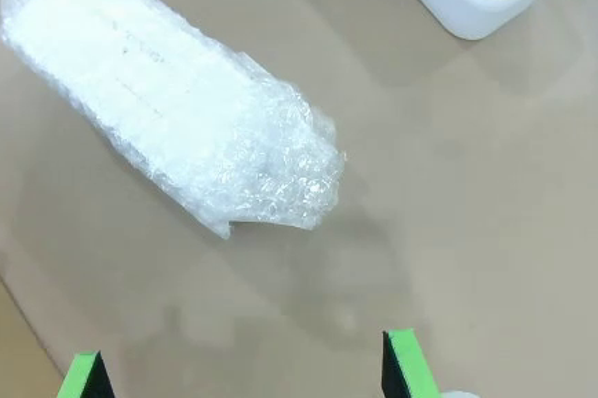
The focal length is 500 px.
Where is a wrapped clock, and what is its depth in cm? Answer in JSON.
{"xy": [159, 87], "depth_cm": 18.3}
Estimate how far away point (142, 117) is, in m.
0.183
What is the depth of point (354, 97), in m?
0.250
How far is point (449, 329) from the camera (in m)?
0.231
